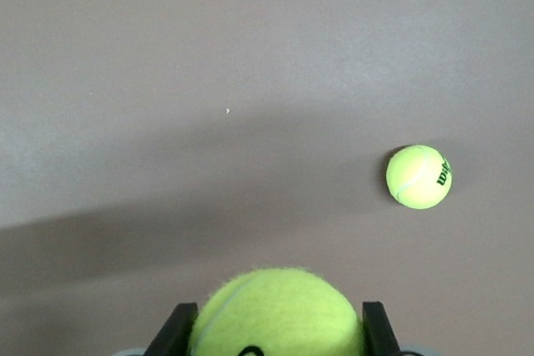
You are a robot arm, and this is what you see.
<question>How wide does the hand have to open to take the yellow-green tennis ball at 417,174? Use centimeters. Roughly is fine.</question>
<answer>7 centimeters.</answer>
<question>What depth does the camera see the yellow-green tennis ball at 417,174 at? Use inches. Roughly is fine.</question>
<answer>16 inches.</answer>
